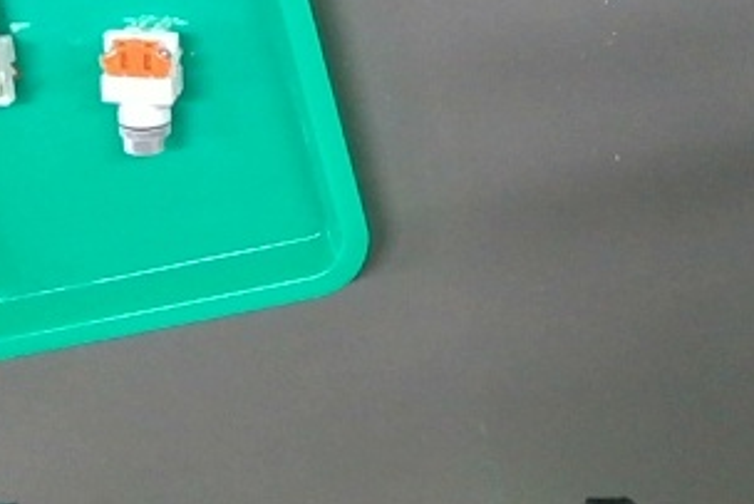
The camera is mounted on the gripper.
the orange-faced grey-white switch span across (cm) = 4
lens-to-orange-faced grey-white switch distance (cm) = 50
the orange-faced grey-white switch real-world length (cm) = 7
